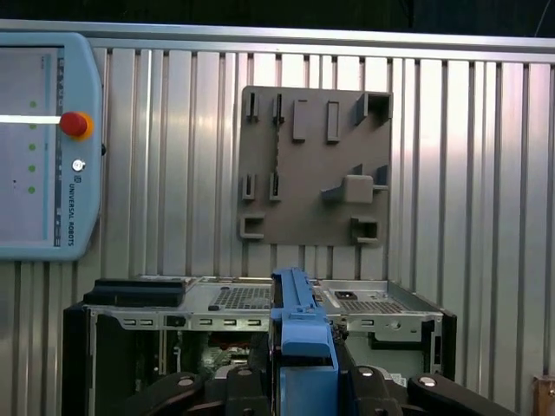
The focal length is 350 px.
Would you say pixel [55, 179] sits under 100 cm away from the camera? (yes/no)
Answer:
yes
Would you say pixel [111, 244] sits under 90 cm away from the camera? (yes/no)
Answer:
yes
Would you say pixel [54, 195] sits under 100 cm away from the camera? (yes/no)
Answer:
yes
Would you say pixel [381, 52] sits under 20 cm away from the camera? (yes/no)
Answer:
no
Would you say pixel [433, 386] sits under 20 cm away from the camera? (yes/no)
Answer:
yes
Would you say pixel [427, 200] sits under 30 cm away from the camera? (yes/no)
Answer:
no
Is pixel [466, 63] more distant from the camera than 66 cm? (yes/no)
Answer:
no
